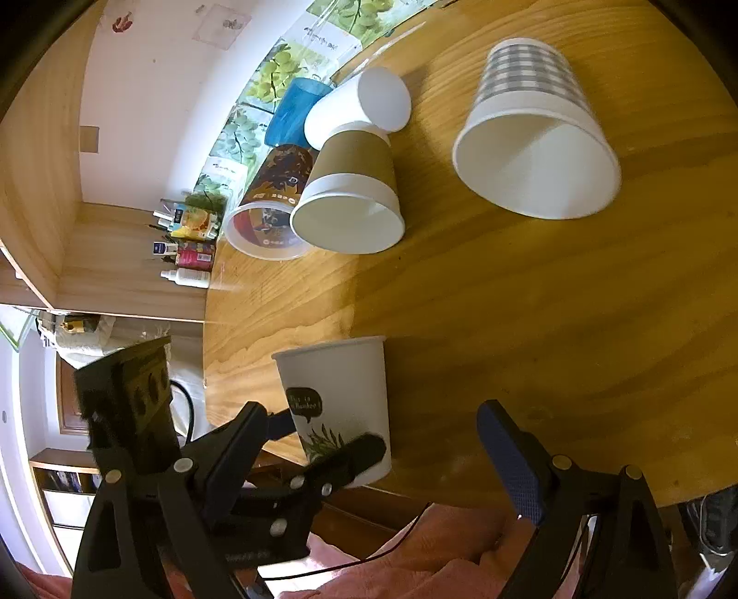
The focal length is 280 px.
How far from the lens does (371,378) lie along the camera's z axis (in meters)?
0.155

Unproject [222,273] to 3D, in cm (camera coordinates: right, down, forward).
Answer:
(-32.3, -11.1, 54.0)

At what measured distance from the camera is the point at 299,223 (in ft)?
0.577

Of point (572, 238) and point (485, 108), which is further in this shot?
point (572, 238)

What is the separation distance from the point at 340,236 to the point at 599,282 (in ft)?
0.543

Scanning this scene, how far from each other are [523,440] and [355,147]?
0.600 feet

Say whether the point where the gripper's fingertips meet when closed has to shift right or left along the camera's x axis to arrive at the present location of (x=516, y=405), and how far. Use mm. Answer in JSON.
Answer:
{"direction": "right", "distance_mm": 71}

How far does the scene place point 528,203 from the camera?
11.7cm

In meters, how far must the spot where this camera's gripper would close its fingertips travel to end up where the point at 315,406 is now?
0.037

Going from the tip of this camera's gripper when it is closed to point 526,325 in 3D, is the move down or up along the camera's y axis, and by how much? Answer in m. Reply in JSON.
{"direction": "up", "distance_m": 0.036}

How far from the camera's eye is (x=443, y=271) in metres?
0.165

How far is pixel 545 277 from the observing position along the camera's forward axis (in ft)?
0.396

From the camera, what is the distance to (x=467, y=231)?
15.4 cm

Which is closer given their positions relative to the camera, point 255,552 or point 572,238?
point 255,552

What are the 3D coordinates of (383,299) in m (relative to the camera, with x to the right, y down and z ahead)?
(0.007, -0.018, 0.199)

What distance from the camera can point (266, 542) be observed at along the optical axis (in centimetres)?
7.7

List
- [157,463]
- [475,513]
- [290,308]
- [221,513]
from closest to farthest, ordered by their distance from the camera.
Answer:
[221,513]
[157,463]
[290,308]
[475,513]

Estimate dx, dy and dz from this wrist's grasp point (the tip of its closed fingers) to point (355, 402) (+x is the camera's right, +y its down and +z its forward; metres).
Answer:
(-0.011, 0.005, 0.019)

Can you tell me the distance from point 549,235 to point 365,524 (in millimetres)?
1378

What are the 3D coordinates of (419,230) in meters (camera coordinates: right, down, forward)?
(0.031, -0.063, 0.179)

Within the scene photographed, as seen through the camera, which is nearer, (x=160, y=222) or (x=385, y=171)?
(x=385, y=171)

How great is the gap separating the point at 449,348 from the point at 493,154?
10.6 cm

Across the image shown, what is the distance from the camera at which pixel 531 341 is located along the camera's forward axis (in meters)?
0.125

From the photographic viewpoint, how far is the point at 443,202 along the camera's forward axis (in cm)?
16.7

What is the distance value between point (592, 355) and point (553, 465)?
0.064 meters

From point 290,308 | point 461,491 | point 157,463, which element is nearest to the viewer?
point 157,463

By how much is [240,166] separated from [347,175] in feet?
1.730
